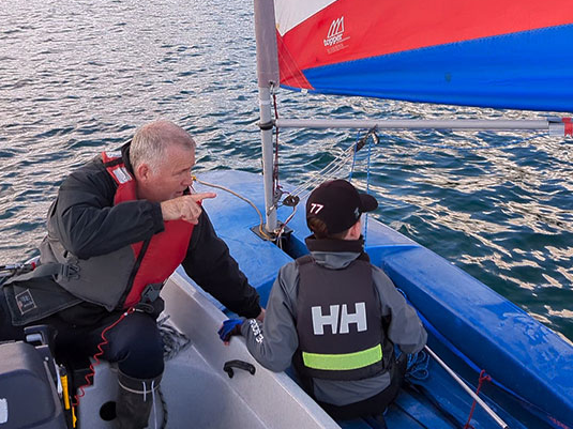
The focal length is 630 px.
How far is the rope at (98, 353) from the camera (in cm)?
215.4
